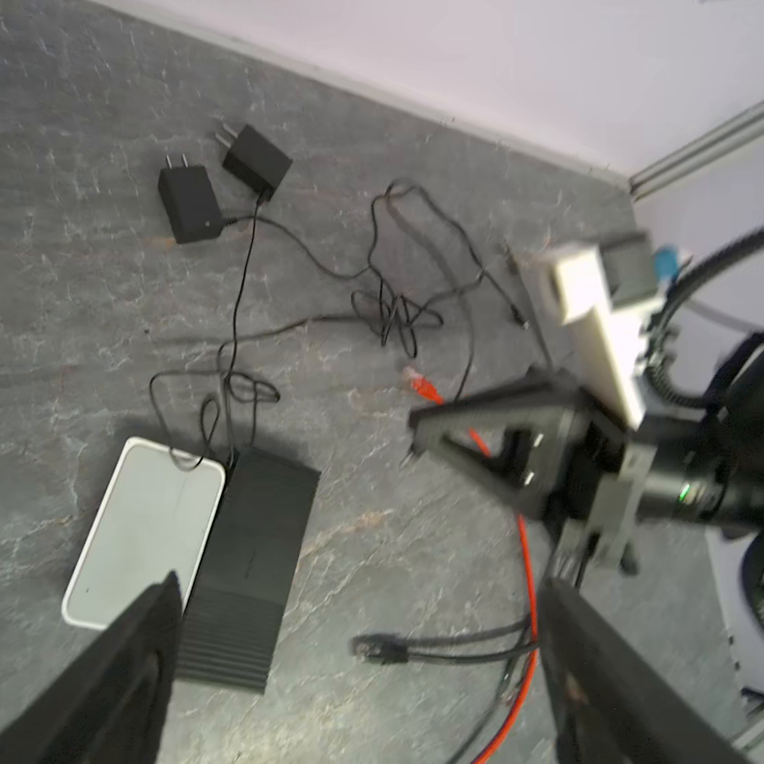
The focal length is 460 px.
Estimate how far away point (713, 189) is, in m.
0.690
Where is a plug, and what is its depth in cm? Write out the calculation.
Location: (187, 196)
Edge pixels: (164, 205), (213, 189)
Apparent size = sqrt((213 - 164)^2 + (205 - 189)^2) = 52 px
Physical size ≈ 3.8 cm
Distance from the camera = focal length * physical size / apparent size = 460 * 3.8 / 52 = 33.6 cm
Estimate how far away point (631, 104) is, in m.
0.599
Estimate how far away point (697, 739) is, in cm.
5.9
